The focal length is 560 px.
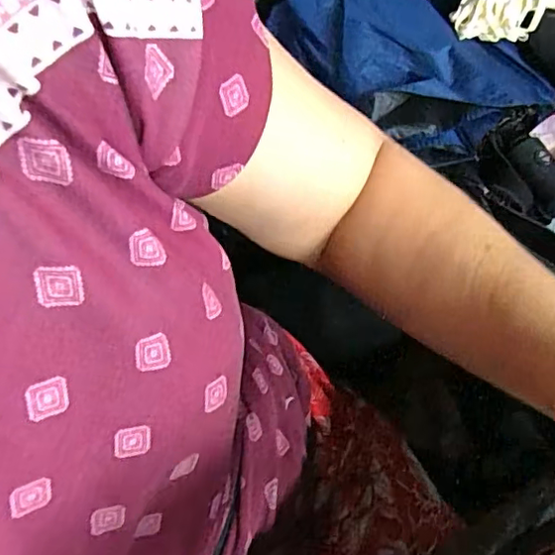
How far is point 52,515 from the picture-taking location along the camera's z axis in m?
0.224

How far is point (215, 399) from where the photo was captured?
244 millimetres

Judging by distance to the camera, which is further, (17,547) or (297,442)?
(297,442)

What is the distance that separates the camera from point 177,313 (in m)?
0.218

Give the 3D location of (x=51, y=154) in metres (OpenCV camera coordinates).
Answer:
(-0.059, -0.034, 0.164)

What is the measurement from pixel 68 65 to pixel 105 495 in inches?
6.28

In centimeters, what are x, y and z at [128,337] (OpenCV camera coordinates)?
(-4.7, 1.9, 20.3)

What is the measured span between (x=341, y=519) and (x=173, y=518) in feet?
0.650

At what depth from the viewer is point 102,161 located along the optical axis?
180 mm

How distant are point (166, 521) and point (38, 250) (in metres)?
0.161

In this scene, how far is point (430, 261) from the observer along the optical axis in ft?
0.839

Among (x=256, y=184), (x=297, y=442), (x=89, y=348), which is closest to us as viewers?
(x=89, y=348)

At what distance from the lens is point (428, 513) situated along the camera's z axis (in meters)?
0.495

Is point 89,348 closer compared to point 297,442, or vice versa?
point 89,348

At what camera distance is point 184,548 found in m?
0.291

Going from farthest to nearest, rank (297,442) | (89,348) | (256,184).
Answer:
(297,442) > (256,184) > (89,348)

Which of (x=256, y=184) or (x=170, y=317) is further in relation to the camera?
(x=256, y=184)

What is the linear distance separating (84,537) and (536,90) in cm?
40.6

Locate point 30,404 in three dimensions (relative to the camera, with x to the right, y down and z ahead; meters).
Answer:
(-0.073, 0.038, 0.194)

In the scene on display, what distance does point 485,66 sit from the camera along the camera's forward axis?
402 millimetres

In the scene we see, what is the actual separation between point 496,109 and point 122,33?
314 mm

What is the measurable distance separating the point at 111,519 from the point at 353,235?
0.544 ft

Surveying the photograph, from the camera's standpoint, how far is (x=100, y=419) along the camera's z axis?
0.215 meters
